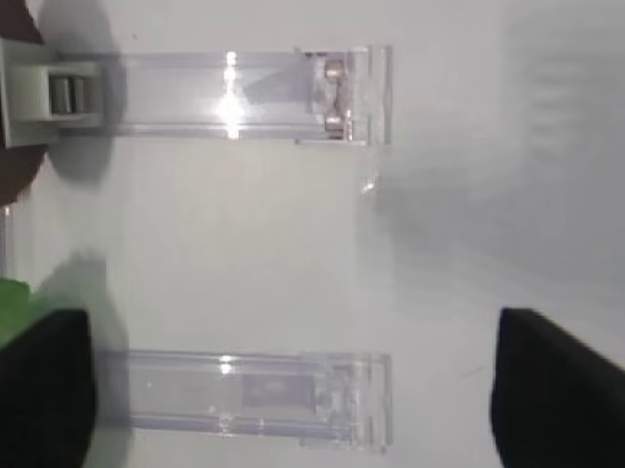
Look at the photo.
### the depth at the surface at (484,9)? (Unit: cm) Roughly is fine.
26

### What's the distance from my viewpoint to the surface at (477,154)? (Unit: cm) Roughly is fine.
27

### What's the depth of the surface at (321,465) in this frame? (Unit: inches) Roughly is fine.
12

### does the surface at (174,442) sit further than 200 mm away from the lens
Yes

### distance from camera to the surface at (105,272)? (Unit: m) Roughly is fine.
0.30

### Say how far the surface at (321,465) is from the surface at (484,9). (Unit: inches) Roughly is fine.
8

